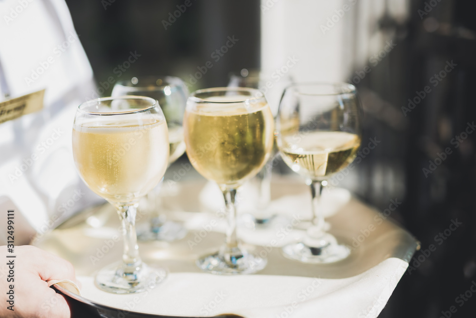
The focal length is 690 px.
Which item takes up more length in the real world, the glass base at (129, 281) or the wine glass at (122, 173)?
The wine glass.

What does the wine glass at (122, 173) measure across?
69 millimetres.

Width across the glass stem at (129, 239), please.
11 millimetres.

Measure the glass stem at (129, 239) for me, longest side.
59 millimetres.

How far does the camera sit from the glass base at (129, 281)?
590 millimetres.

Can you tell how far the wine glass at (122, 173) is from the camera?
556 millimetres.

